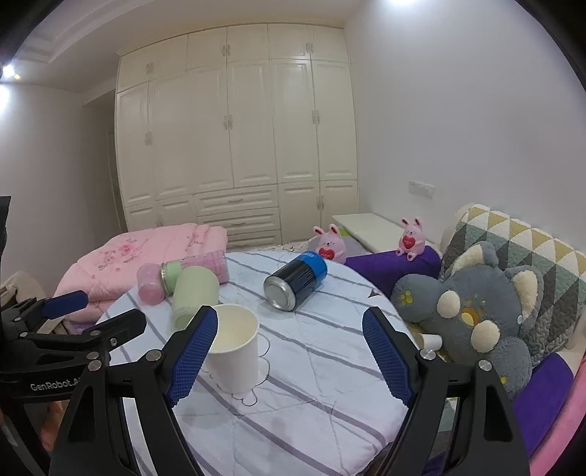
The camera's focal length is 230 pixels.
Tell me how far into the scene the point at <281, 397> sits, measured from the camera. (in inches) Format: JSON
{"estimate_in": 8.2}
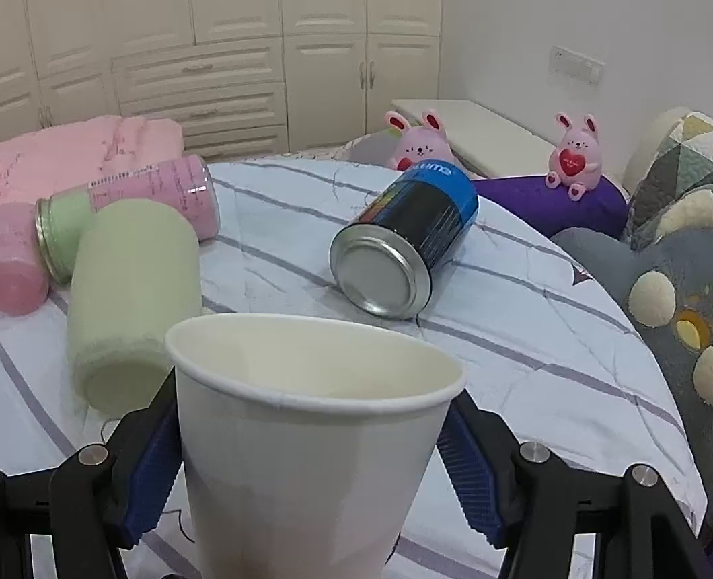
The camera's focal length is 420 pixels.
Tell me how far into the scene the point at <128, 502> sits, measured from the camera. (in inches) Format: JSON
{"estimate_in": 2.5}
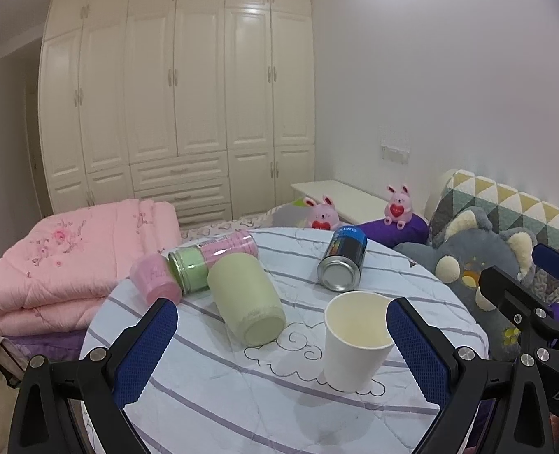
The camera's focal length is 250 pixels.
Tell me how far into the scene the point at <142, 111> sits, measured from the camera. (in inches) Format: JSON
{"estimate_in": 60.6}
